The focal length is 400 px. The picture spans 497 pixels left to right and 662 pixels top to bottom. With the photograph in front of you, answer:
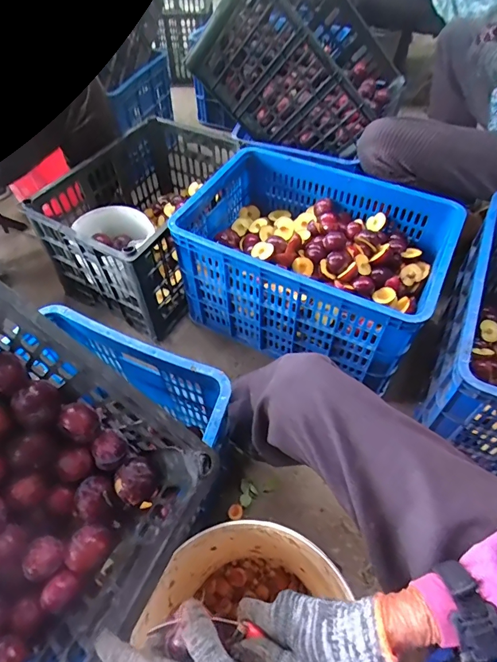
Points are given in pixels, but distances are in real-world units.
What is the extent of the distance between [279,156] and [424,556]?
88.2 cm

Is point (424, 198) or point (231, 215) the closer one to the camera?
point (424, 198)

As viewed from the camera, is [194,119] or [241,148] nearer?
[241,148]

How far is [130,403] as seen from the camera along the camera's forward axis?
461 mm

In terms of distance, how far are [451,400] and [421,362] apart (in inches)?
13.87

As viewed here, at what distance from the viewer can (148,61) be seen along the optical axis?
1.345m

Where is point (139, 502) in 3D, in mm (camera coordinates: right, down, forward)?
(-140, 221, 508)

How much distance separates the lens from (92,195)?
40.18 inches

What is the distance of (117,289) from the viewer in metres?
0.943

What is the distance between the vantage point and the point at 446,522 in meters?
0.389

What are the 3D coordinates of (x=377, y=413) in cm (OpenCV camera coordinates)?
(13.8, 8.9, 42.3)

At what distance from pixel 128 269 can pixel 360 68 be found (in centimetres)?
92.6

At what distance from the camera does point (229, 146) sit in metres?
1.061

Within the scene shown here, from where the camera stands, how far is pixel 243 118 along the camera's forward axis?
3.598 ft

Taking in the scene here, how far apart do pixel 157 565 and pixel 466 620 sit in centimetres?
28.4

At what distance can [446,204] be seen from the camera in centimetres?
84.2

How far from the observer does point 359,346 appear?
0.783 metres

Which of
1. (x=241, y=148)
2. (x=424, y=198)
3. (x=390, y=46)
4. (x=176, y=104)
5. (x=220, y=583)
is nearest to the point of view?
(x=220, y=583)

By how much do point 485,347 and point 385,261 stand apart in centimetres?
30.5

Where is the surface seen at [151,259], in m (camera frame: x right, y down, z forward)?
(-0.213, -0.159, 0.873)

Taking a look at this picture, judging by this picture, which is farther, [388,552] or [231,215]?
[231,215]

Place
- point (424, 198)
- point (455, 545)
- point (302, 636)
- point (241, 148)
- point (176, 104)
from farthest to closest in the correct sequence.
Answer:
point (176, 104) > point (241, 148) > point (424, 198) > point (455, 545) > point (302, 636)

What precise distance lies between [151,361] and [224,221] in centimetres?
52.1
